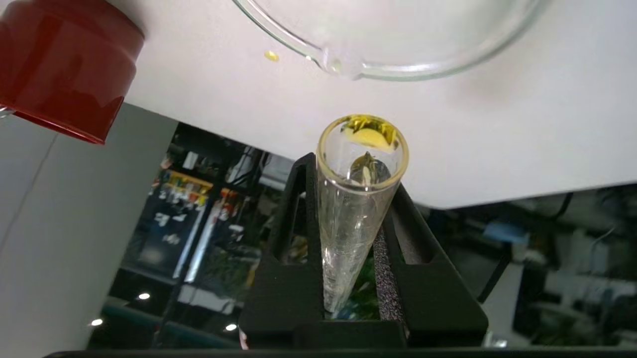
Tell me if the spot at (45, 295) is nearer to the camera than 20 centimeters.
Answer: no
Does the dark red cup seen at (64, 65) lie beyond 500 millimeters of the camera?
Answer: no
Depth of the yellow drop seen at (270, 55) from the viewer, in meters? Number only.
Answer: 0.218
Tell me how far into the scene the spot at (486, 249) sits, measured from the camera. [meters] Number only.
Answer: 1.936
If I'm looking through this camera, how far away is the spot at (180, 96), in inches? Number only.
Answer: 14.9
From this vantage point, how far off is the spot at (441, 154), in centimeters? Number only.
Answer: 28.4
